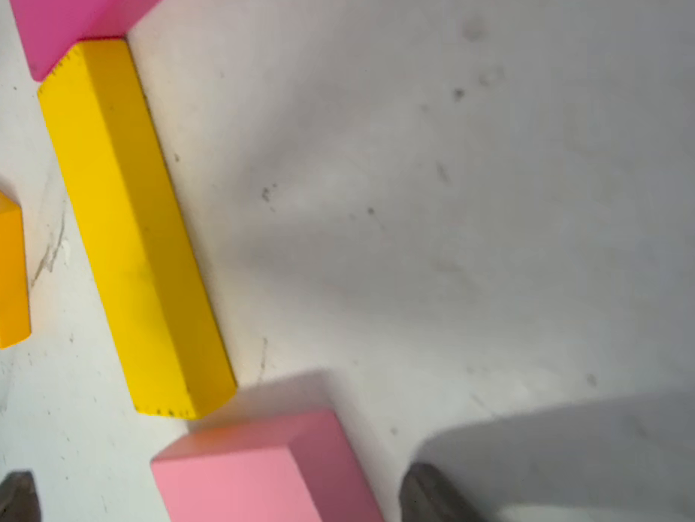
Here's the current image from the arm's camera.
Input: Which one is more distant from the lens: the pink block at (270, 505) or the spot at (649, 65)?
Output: It's the pink block at (270, 505).
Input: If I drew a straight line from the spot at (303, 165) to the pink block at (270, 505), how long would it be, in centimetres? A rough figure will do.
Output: My estimate is 7 centimetres.
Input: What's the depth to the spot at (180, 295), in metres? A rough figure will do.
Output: Somewhere near 0.12 metres.
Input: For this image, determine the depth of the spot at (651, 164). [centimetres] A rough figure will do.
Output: It's 7 centimetres away.
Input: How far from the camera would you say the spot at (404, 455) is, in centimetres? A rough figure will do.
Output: Estimated at 11 centimetres.
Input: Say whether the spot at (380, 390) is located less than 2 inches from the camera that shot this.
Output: no
